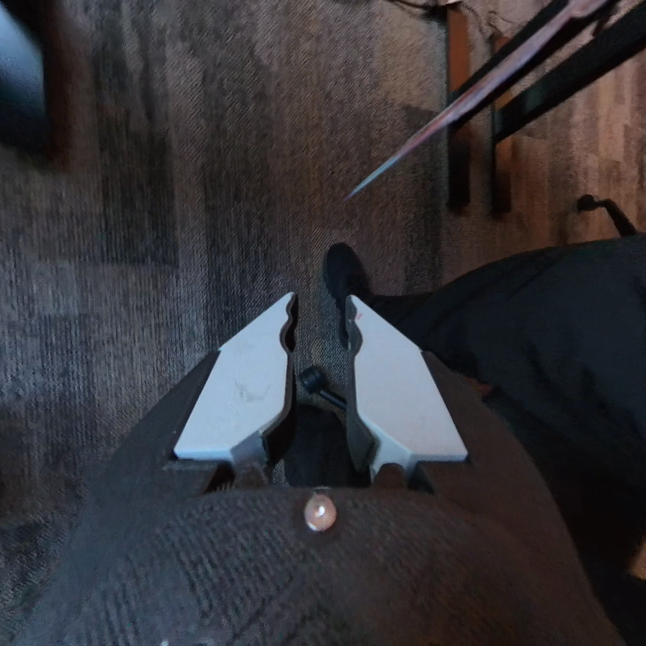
The estimated depth of the spot at column 103, row 114 from the camera is 0.548 meters.
The spot at column 65, row 163 sits 0.529 meters from the camera.
For the spot at column 473, row 243 versus the spot at column 644, row 452, closer to the camera is the spot at column 644, row 452.
The distance from the spot at column 204, row 274 to the spot at column 65, row 163 is 0.319 meters.
Out of the spot at column 545, row 380 and the spot at column 609, row 104, closest to the camera is the spot at column 545, row 380.
The depth of the spot at column 204, row 274 is 0.625 meters.
The actual distance between the spot at column 103, row 114 and the spot at column 644, row 452 is close to 0.931 meters.
